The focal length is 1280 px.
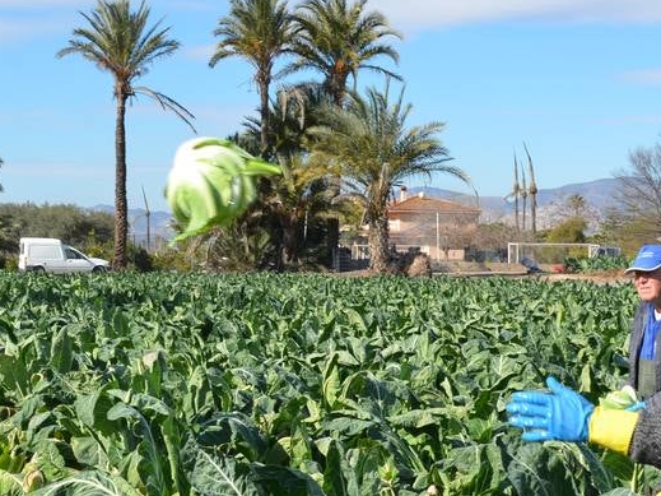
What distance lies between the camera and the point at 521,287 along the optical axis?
2646 centimetres

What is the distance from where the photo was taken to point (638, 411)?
12.6ft

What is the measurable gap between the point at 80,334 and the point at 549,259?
234 feet

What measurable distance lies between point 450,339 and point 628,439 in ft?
26.3

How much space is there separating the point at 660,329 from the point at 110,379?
385cm

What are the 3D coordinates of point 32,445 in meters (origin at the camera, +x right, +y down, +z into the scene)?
(-1.69, 1.12, 7.12)

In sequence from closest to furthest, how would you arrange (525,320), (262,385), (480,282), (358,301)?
(262,385) → (525,320) → (358,301) → (480,282)

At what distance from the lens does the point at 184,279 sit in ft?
91.5

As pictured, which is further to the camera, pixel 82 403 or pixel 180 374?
pixel 180 374

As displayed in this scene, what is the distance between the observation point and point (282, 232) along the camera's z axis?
5060 cm

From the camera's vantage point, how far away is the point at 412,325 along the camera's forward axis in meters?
13.7

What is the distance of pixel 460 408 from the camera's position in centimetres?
683

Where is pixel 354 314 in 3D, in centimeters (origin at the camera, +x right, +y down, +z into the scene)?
(26, 75, 1452)

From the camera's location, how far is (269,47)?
71.2 feet

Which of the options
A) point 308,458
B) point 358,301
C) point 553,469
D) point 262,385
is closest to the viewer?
point 553,469

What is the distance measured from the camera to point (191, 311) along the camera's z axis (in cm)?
1499

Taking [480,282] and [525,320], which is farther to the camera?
[480,282]

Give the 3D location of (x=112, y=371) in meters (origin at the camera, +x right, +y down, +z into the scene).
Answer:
(-1.51, 0.86, 8.80)

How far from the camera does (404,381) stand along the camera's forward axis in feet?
26.0

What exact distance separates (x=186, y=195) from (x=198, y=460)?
100 inches

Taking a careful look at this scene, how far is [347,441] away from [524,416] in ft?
8.60

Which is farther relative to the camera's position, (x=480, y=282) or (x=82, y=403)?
(x=480, y=282)

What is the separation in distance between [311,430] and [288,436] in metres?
0.20
